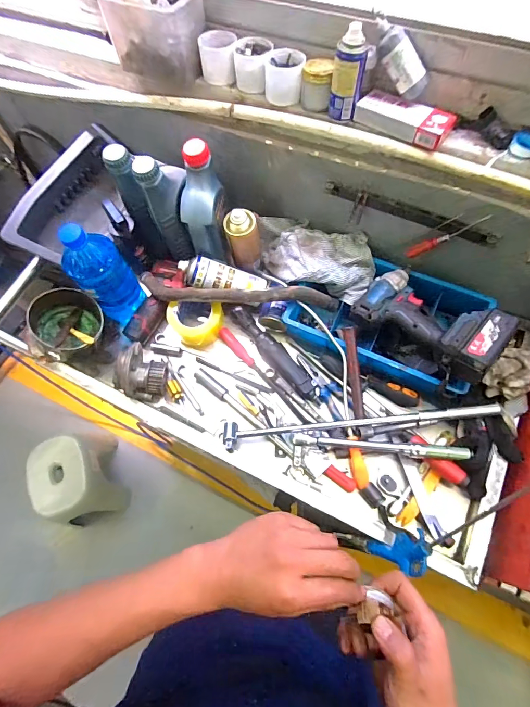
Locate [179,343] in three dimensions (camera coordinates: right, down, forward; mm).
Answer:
(-184, -22, 784)

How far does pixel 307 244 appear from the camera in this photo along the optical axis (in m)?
0.713

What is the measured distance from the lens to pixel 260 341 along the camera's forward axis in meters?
0.734

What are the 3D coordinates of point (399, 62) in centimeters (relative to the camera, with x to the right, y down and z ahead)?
(18.8, -40.8, 50.7)

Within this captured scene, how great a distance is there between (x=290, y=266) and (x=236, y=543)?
514 mm

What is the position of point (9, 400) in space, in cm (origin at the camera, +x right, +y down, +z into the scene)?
(-122.6, 22.6, 173.3)

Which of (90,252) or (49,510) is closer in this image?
(90,252)

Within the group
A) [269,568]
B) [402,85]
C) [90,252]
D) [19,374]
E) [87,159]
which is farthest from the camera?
[19,374]

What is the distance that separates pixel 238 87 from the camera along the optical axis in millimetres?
618

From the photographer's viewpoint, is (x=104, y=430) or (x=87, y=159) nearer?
(x=87, y=159)

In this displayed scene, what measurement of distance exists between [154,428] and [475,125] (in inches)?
56.55

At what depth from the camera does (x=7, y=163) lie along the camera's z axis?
1.027 metres

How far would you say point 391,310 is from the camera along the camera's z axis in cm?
64.2

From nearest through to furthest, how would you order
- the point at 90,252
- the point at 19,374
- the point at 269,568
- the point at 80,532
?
the point at 269,568, the point at 90,252, the point at 80,532, the point at 19,374

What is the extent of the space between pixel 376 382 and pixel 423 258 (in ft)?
0.845

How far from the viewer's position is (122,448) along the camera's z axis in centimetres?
153.5

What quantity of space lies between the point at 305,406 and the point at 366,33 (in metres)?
0.588

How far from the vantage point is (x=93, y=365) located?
0.761 meters

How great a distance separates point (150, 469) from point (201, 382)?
94.8cm

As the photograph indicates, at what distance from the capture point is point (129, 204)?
694 millimetres

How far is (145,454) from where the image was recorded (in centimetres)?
152.6

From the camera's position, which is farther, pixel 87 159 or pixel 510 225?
pixel 87 159

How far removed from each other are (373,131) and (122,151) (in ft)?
1.368
